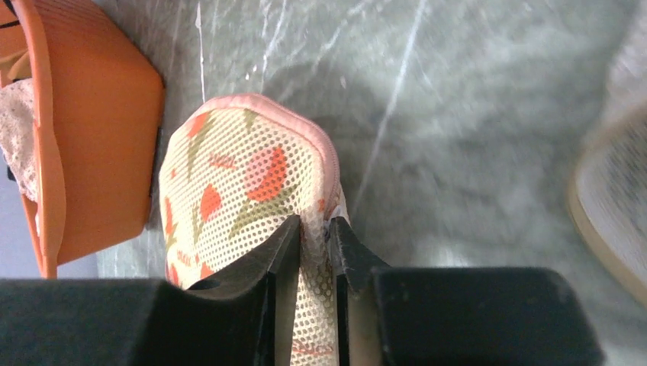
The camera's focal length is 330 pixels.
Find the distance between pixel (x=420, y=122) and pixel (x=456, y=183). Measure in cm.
Around 3 centimetres, point to point.
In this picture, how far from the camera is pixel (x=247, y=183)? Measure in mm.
166 millimetres from the camera.
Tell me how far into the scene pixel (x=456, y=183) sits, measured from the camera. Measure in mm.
Maybe 142 millimetres.
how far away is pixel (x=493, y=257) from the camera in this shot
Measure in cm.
The camera is 13 centimetres from pixel (x=493, y=257).
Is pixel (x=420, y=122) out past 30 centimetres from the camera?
no
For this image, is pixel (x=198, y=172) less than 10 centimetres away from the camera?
no
